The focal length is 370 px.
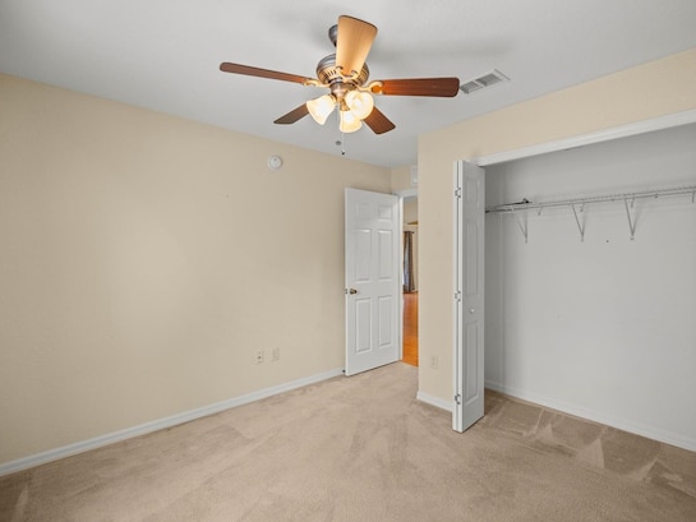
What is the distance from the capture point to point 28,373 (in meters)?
2.58

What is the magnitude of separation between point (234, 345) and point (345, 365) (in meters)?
1.33

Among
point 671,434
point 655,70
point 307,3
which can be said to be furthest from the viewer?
point 671,434

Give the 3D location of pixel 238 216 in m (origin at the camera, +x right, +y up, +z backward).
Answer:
(-1.02, 0.42, -3.50)

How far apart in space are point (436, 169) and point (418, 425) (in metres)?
2.26

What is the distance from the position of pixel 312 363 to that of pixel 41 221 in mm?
2595

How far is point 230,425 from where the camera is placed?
3.09m

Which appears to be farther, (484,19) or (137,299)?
(137,299)

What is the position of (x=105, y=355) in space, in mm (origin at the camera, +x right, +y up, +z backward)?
(-1793, -702, -2850)

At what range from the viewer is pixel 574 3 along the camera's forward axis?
163cm

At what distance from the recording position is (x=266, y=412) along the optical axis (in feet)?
10.8

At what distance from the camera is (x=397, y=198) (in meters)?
4.73

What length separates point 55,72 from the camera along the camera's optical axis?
243cm

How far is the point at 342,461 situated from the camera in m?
2.50

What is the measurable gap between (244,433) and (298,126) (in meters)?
2.60

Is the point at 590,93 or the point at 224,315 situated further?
the point at 224,315

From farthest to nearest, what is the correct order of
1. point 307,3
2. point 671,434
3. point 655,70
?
point 671,434 > point 655,70 > point 307,3

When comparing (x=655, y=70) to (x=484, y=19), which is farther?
(x=655, y=70)

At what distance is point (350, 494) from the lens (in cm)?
216

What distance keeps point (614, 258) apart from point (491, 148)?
52.8 inches

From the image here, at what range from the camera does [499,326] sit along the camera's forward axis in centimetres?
358

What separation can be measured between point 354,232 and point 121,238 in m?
2.23

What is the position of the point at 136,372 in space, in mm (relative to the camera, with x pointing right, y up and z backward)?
(-1646, -868, -2979)
